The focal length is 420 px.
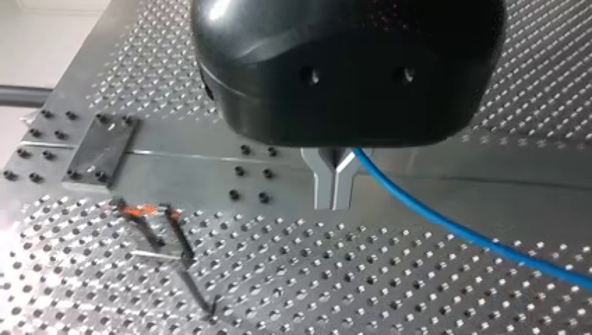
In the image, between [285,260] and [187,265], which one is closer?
[187,265]

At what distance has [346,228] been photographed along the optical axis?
402 millimetres

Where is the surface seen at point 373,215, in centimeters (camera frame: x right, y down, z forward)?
(7.0, 3.4, 41.0)

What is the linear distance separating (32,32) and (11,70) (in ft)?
0.736

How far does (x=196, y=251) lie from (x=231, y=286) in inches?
1.94

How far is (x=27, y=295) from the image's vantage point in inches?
14.68

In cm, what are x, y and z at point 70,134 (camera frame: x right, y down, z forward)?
(-26.0, -5.2, 48.1)

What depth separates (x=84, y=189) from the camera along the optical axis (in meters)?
0.437

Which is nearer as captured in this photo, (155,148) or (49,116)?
(155,148)

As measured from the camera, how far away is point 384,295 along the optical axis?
365 millimetres

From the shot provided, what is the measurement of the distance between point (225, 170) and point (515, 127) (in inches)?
12.64

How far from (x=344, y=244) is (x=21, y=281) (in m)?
0.292

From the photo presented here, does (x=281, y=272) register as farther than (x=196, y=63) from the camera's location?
No

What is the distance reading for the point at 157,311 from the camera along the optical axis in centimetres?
36.1

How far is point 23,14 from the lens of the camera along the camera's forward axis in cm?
180.2

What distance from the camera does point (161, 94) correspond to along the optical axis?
0.516 metres

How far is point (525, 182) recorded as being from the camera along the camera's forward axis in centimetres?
42.7
